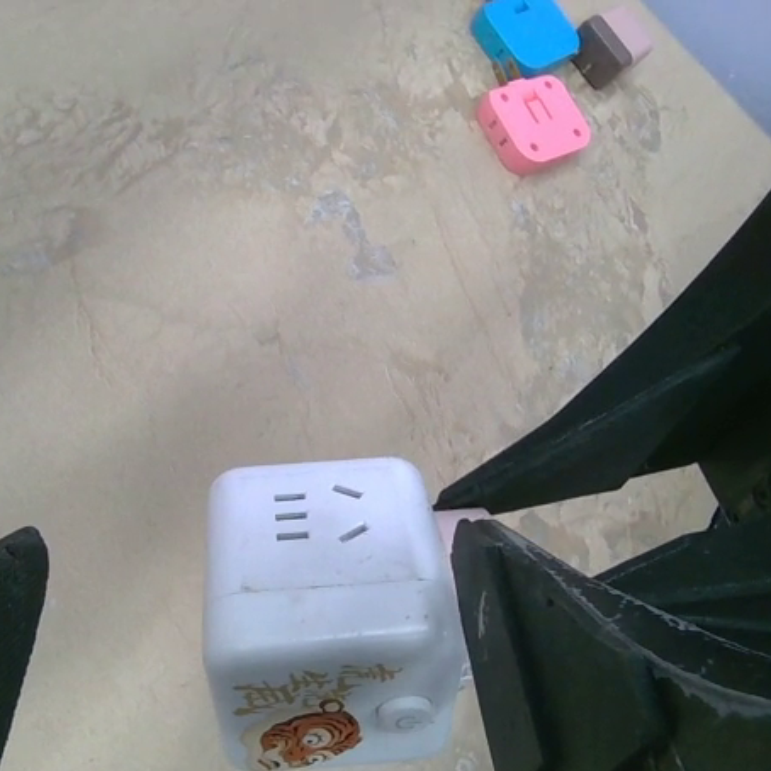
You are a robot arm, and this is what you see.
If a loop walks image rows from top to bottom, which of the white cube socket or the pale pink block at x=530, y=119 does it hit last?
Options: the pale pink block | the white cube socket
the white cube socket

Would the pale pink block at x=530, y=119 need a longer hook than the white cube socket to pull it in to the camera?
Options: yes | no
yes

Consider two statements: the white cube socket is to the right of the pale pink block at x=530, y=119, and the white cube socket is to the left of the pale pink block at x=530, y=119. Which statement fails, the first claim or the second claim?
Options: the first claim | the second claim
the first claim

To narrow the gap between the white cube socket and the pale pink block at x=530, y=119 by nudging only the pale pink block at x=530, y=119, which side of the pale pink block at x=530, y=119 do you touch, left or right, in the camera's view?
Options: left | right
right

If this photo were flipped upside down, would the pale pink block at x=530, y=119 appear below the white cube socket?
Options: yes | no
yes

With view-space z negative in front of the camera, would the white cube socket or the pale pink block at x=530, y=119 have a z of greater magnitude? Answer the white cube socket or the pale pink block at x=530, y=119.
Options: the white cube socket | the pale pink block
the pale pink block

